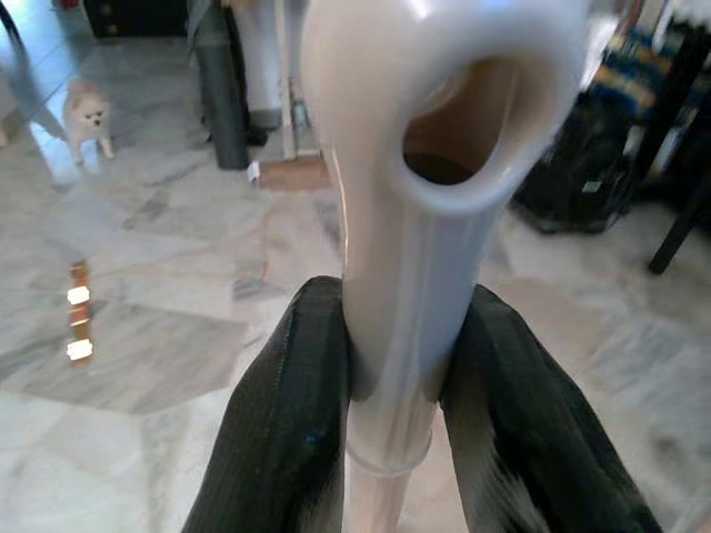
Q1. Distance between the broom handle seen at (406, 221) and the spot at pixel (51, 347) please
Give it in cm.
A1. They're about 124.6 centimetres apart.

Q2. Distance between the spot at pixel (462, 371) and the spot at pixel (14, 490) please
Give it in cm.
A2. They're about 107.1 centimetres apart.

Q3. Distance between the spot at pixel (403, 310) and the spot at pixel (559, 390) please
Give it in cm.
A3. They're about 2.4 centimetres apart.

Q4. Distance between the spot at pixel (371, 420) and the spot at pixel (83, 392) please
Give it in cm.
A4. They're about 108.6 centimetres apart.

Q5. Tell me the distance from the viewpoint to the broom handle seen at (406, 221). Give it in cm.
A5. 5.9 centimetres, roughly.

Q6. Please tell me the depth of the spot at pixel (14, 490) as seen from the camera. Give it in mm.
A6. The depth is 828 millimetres.

